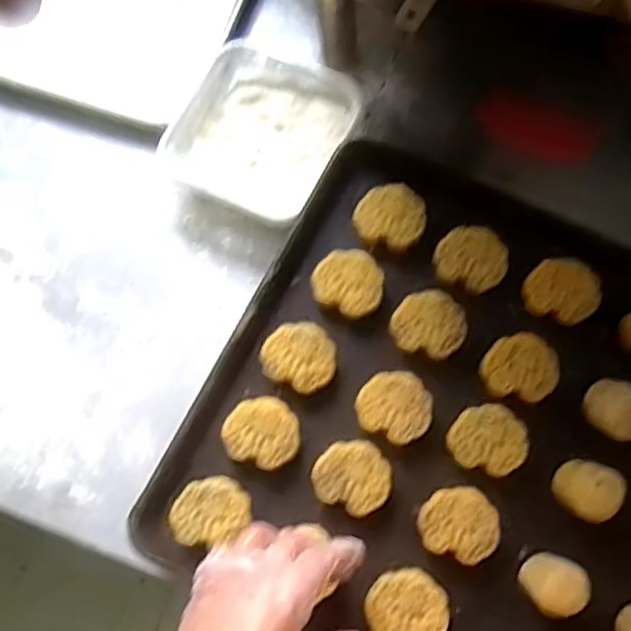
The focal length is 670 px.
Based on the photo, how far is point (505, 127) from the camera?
66.5 centimetres

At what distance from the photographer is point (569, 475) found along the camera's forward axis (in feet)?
1.679

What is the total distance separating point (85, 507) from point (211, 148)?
0.357 m

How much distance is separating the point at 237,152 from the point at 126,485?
1.079ft

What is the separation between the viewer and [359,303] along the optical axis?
0.571 meters

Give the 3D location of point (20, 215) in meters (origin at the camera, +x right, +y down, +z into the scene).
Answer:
(-0.295, -0.101, 0.695)

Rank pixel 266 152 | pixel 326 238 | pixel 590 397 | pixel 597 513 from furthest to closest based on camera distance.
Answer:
pixel 266 152
pixel 326 238
pixel 590 397
pixel 597 513

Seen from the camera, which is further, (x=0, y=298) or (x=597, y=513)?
(x=0, y=298)

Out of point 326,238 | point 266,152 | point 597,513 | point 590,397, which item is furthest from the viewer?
point 266,152

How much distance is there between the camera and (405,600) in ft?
1.658

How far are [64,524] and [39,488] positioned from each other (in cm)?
4.0

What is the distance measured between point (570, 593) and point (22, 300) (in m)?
0.551

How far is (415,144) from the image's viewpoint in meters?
0.681

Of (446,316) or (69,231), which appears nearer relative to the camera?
(446,316)

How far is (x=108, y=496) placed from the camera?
2.025 ft

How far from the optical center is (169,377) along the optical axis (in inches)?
25.60

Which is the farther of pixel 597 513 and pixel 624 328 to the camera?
pixel 624 328

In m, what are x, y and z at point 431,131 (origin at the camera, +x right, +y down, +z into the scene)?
(0.118, -0.187, 0.682)

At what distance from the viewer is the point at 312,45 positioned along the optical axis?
2.419ft

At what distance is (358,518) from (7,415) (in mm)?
343

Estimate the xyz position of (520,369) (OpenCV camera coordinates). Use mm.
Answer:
(168, 44, 542)

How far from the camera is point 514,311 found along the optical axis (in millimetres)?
590

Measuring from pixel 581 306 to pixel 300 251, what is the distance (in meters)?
0.243
